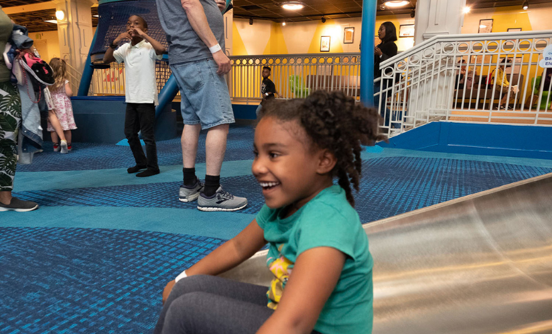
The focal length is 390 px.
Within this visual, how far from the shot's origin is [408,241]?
1374 millimetres

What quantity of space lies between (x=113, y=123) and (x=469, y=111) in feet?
14.6

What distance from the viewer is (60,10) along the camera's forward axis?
30.5 feet

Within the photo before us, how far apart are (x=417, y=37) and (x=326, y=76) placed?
10.8ft

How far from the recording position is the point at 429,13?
5066mm

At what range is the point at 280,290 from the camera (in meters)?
0.77

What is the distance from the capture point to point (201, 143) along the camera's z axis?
5152mm

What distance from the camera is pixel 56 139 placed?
14.8 ft

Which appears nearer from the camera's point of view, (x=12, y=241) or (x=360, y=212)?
(x=12, y=241)

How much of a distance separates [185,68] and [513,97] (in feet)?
34.3

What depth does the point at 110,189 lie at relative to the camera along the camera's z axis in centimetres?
275

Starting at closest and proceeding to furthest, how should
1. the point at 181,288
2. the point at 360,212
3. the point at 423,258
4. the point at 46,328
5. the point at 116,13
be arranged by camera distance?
the point at 181,288
the point at 46,328
the point at 423,258
the point at 360,212
the point at 116,13

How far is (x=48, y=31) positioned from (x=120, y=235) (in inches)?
753

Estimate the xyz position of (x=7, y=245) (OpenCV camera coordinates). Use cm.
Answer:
(-120, 35, 172)

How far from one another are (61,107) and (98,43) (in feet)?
2.91

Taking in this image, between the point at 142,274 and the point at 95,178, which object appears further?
the point at 95,178

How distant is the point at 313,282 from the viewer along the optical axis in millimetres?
616

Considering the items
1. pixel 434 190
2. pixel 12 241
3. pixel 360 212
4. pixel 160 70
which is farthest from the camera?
pixel 160 70

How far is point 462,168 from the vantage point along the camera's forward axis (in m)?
3.59

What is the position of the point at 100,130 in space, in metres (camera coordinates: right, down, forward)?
(-2.32, -0.48, 5.11)

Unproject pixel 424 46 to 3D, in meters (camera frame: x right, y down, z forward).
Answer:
(1.75, -1.41, 4.54)

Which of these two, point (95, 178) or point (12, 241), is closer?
point (12, 241)

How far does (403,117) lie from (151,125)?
297cm
